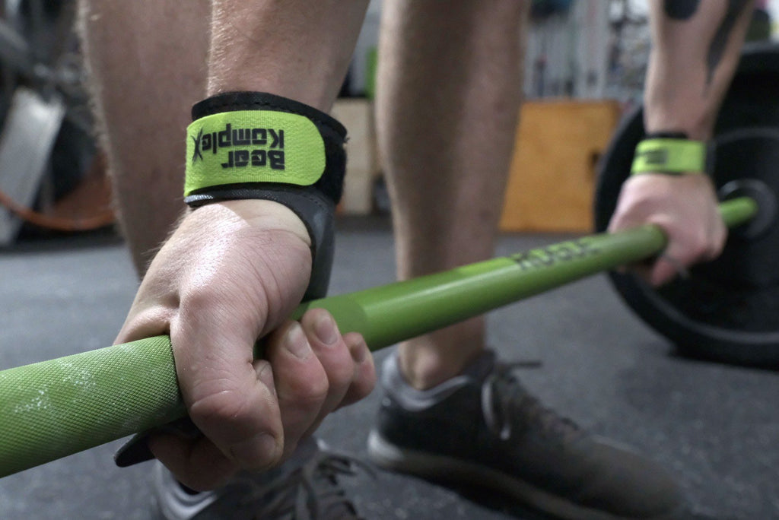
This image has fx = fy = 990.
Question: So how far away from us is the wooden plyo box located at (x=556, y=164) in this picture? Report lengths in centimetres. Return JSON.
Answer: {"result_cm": 401.1}

